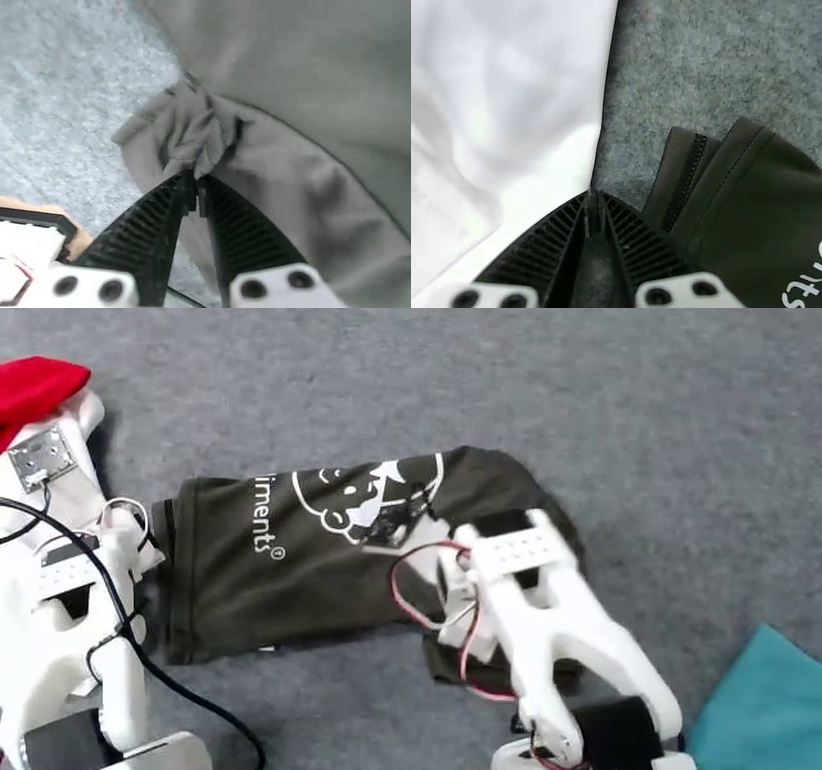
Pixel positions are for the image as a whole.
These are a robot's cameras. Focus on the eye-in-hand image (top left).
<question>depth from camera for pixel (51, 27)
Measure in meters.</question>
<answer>0.107 m</answer>
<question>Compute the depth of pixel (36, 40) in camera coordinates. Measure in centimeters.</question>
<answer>11.0 cm</answer>
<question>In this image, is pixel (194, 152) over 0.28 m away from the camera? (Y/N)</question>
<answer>N</answer>
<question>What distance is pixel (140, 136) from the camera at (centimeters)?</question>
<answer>12.7 cm</answer>
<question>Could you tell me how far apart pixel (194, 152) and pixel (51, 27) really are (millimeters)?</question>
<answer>71 mm</answer>
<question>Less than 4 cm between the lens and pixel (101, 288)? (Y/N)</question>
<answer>N</answer>
